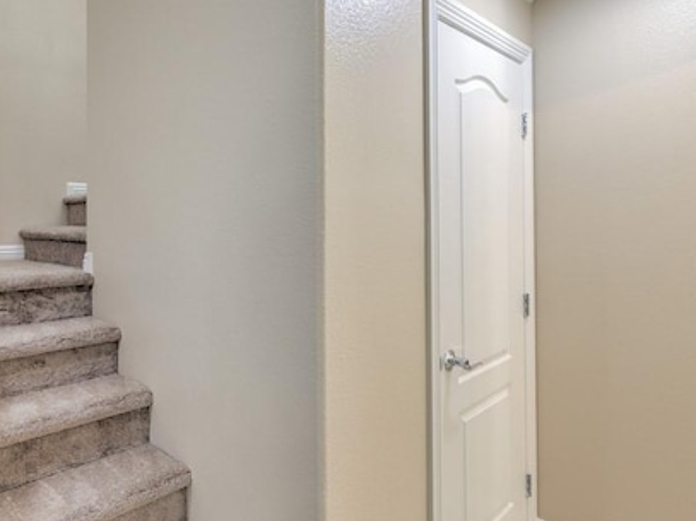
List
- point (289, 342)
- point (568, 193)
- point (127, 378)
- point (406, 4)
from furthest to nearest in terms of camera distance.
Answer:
point (568, 193), point (127, 378), point (406, 4), point (289, 342)

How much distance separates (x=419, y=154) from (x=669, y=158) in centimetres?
103

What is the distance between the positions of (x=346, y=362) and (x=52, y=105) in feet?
9.18

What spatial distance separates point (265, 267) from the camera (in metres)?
1.27

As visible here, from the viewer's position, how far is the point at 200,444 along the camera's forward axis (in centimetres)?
148

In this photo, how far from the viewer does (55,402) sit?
4.93 feet

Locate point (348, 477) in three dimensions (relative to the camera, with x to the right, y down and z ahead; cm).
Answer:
(0, 54, 123)

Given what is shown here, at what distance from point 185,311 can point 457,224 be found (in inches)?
36.4

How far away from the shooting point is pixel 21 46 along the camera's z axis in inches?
110

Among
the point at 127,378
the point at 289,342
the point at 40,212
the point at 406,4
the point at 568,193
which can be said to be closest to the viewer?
the point at 289,342

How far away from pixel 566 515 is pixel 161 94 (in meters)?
2.30

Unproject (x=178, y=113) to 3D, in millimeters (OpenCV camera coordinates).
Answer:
(-539, -464, 1536)

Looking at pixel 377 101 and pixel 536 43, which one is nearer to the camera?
pixel 377 101

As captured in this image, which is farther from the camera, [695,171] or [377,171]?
[695,171]

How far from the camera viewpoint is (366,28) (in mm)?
1296

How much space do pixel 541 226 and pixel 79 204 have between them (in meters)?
2.52

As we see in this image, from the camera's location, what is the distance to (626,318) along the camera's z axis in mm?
2019

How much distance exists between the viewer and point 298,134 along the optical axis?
1.20 meters

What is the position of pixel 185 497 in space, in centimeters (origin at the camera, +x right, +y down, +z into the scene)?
(-53, 77, 154)

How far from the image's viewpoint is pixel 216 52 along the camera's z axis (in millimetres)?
1396

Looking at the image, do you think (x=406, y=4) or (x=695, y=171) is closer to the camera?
(x=406, y=4)

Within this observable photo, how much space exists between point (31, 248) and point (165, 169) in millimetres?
1549

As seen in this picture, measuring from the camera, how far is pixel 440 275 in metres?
1.56
